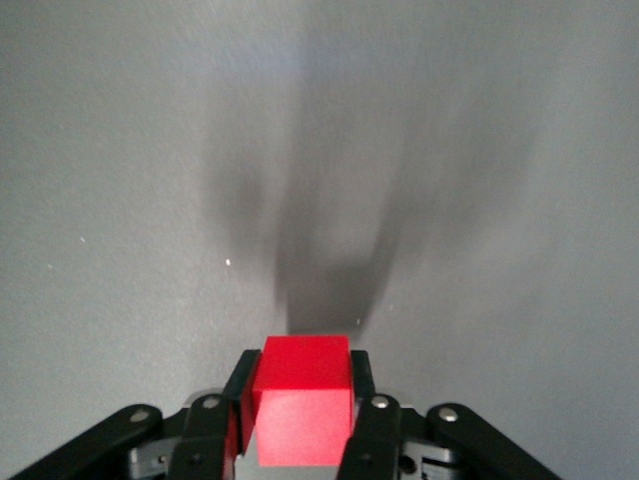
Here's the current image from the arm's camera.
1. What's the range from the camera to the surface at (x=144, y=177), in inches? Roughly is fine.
Roughly 6 inches from the viewpoint.
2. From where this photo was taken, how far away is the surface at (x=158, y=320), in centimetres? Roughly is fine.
Around 18 centimetres.
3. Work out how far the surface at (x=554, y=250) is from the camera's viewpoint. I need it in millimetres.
About 183 millimetres.
